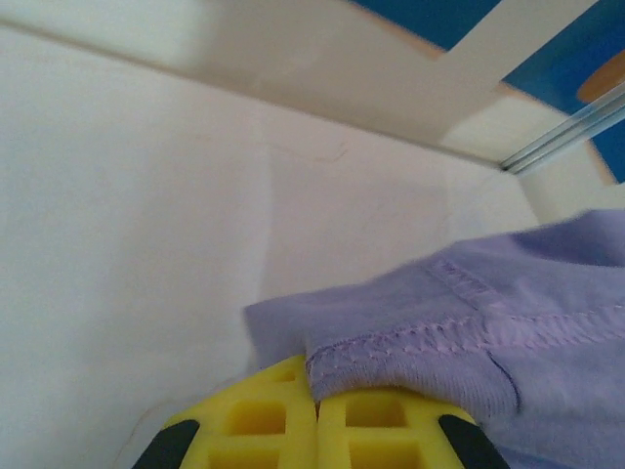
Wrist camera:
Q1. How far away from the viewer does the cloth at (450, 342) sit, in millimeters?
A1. 78

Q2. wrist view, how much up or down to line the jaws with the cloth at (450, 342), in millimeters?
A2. up by 18

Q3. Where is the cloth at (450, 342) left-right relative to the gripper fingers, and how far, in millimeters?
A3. right by 27

